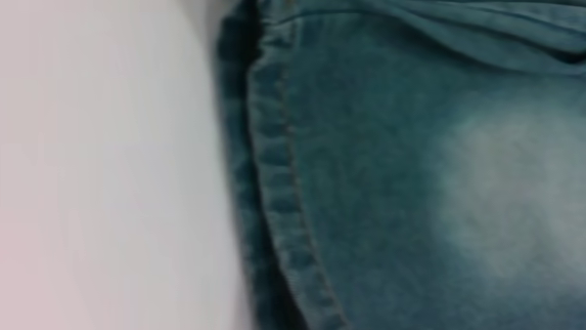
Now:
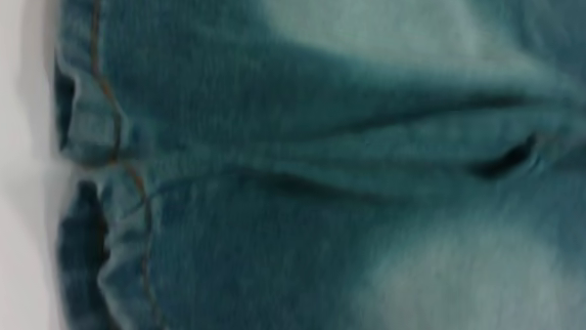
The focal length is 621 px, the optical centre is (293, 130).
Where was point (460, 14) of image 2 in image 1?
out of view
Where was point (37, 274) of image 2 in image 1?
[201, 60]
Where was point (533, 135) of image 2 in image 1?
out of view
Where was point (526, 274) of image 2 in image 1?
out of view
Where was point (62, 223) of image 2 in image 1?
[224, 22]
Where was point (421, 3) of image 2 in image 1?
out of view
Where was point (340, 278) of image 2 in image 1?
[433, 124]
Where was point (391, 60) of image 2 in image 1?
out of view
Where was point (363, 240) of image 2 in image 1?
[454, 100]
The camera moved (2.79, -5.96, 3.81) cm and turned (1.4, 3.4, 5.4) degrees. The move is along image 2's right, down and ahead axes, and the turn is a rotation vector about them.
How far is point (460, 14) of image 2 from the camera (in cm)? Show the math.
In image 1: out of view, so can't triangulate
Depth ≈ 35.7 cm
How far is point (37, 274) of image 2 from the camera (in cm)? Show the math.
In image 1: (201, 60)
Lens distortion: small
Corrected for the turn = (201, 60) rotated by (-1.4, -3.4, -5.4) degrees = (158, 85)
Disparity in y = 85 - 274 = -189 px
Pixels from centre = 85 - 130 = -45 px
Depth = (focal length × move down - pixels from centre × move ahead) / disparity = (621 × (-5.96) - (-45) × 3.81) / (-189) = (-3701.16 - (-171.45)) / (-189) = -3529.71 / (-189) = 18.7 cm
